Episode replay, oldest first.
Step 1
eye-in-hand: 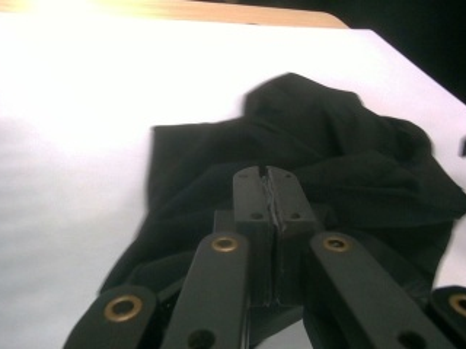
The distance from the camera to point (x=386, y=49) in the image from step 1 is 56 centimetres.
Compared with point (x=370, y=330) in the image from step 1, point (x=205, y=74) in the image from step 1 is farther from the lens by 28 centimetres.
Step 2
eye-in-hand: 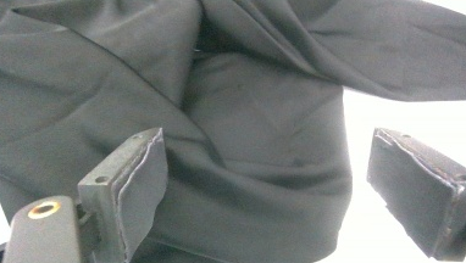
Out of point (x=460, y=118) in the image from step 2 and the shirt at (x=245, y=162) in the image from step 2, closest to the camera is the shirt at (x=245, y=162) in the image from step 2.
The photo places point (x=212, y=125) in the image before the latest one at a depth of 27 centimetres.
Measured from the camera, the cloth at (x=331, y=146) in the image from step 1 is 29 centimetres away.
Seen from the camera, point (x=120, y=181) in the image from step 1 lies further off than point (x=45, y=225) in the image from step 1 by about 3 centimetres.
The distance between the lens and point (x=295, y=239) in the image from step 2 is 10 centimetres.
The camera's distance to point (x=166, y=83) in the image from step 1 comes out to 30 centimetres.
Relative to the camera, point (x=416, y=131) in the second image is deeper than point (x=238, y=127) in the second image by 2 centimetres.
